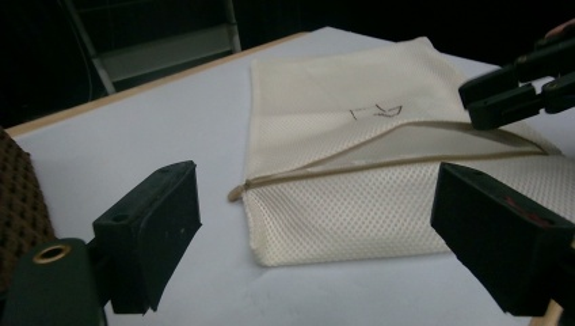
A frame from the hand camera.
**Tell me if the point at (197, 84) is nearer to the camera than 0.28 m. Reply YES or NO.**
NO

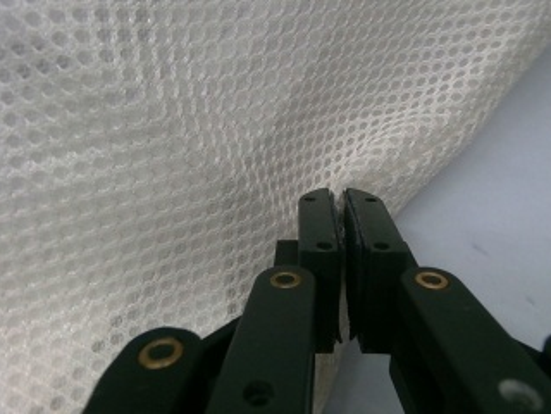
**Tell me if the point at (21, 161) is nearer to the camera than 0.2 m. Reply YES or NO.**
YES

